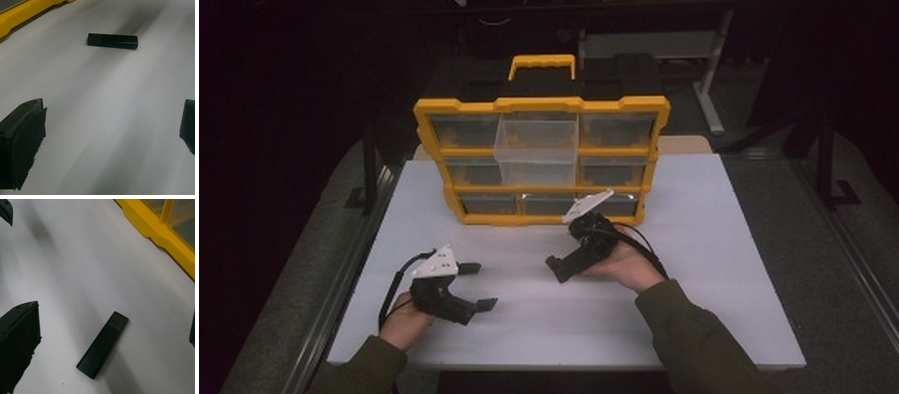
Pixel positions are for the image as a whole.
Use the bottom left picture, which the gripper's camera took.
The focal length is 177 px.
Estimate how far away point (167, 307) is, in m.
0.174
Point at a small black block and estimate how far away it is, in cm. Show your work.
Pixel: (102, 344)
Endpoints: (84, 374), (123, 316)
Apparent span = √((123 - 84)² + (374 - 316)²) = 70 px
Physical span ≈ 6.1 cm
Depth = focal length · physical span / apparent span = 177 · 6.1 / 70 = 15.4 cm
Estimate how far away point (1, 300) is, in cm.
19.5
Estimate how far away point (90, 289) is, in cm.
19.2
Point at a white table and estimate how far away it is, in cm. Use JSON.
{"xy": [67, 272], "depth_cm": 20.6}
